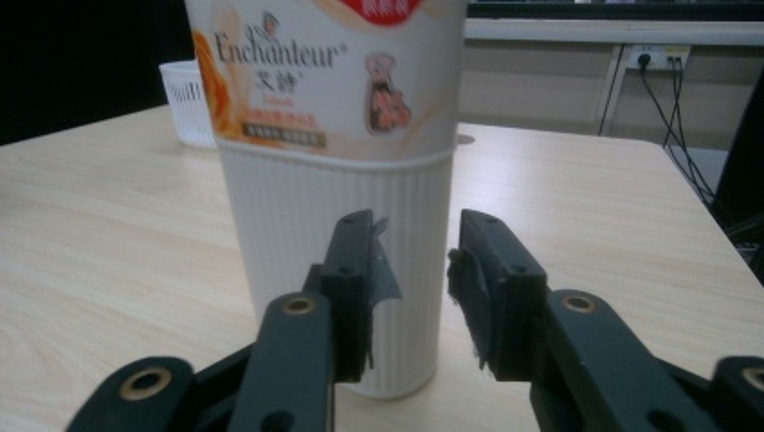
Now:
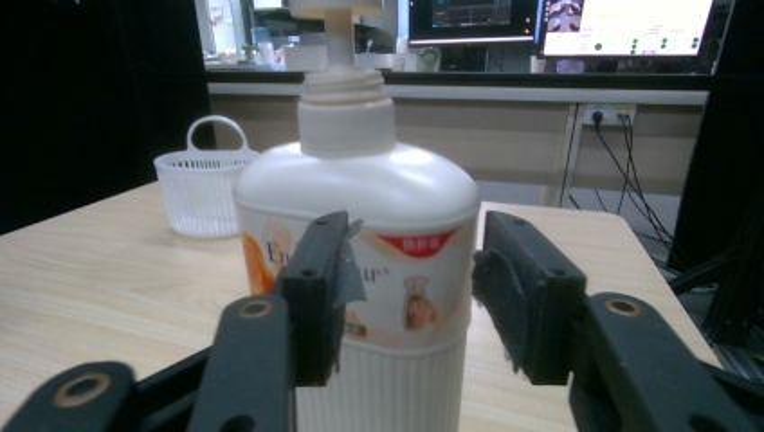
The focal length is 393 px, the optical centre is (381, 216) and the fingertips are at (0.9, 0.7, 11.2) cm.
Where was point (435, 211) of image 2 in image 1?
out of view
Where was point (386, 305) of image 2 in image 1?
[345, 97]
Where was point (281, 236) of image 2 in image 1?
[229, 23]
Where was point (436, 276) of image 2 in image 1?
[405, 55]
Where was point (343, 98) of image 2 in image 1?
out of view
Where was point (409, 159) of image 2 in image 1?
out of view
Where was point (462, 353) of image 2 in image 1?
[448, 176]
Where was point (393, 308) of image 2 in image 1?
[353, 102]
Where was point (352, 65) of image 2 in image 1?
out of view
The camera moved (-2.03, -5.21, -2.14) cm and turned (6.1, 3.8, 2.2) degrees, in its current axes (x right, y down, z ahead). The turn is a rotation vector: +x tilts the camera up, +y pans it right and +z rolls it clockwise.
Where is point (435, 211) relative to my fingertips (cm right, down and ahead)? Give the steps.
Match in image 1: out of view, so can't triangulate
Depth by eye ≈ 12.5 cm
Right of the camera = (x - centre x) × depth / focal length = (435 - 381) × 12.5 / 393 = 1.7 cm
Down from the camera = (y - centre y) × depth / focal length = (211 - 216) × 12.5 / 393 = -0.2 cm
From the fingertips = (right, down, depth) - fingertips = (1.7, -0.2, 12.5) - (0.9, 0.7, 11.2) = (0.8, -0.9, 1.3) cm
Would the fingertips close on that exact spot? maybe
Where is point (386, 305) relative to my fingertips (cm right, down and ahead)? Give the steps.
Match in image 1: (345, 97)
Lens distortion: small
With the camera's turn undone = (345, 97) rotated by (-6.1, -3.8, -2.2) degrees = (316, 143)
Disparity in y = 143 - 305 = -162 px
Pixels from centre = 143 - 216 = -73 px
Depth = (focal length × move down - pixels from centre × move ahead) / disparity = (393 × (-5.21) - (-73) × (-2.14)) / (-162) = (-2047.53 - 156.22) / (-162) = -2203.75 / (-162) = 13.6 cm
Right of the camera = (x - centre x) × depth / focal length = (386 - 381) × 13.6 / 393 = 0.2 cm
Down from the camera = (y - centre y) × depth / focal length = (305 - 216) × 13.6 / 393 = 3.1 cm
From the fingertips = (right, down, depth) - fingertips = (0.2, 3.1, 13.6) - (0.9, 0.7, 11.2) = (-0.7, 2.4, 2.4) cm
Would the fingertips close on that exact spot? no
